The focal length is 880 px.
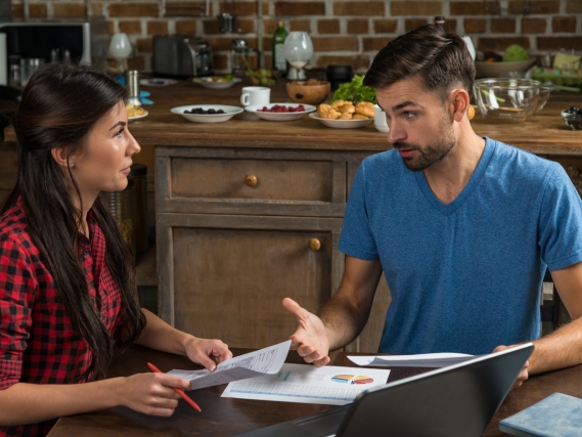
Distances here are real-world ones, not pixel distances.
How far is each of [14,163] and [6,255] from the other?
8.21 feet

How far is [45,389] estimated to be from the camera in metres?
1.43

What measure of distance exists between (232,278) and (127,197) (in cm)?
58

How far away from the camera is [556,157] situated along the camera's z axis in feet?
12.5

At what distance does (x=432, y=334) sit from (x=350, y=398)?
0.48 m

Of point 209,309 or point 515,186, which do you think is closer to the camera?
point 515,186

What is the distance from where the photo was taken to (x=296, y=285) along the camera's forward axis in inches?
118

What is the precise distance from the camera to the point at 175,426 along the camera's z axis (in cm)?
134

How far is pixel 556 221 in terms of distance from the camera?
5.71 feet

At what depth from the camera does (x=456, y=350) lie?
72.4 inches

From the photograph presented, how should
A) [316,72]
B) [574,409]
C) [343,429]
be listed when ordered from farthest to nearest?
[316,72]
[574,409]
[343,429]

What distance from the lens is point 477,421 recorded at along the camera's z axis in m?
1.22

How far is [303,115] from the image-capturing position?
319cm

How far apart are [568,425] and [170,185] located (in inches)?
73.9

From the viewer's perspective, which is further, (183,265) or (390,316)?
(183,265)

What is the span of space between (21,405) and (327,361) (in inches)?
20.3

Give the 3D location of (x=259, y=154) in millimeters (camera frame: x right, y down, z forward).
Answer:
(-103, -210, 2874)

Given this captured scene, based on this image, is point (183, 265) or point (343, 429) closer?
point (343, 429)

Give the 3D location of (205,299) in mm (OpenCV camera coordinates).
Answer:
(-296, 278, 3038)

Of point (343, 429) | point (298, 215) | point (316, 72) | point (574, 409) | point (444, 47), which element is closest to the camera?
point (343, 429)

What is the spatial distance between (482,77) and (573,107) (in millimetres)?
1155

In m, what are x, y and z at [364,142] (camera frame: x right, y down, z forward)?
(0.23, -0.24, 2.79)

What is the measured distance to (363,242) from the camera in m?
1.93
